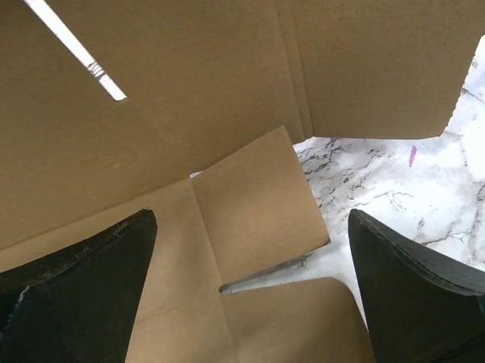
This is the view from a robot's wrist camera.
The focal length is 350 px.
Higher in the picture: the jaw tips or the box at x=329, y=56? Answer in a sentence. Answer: The box at x=329, y=56 is higher in the picture.
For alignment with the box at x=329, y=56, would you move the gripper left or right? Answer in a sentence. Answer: To grasp the box at x=329, y=56, the jaws have to slide right.
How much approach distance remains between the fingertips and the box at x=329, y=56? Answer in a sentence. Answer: In the pointing direction, the distance still to close between the jaws and the box at x=329, y=56 is 0.039 metres.
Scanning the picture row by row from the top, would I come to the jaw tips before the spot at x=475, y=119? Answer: No.
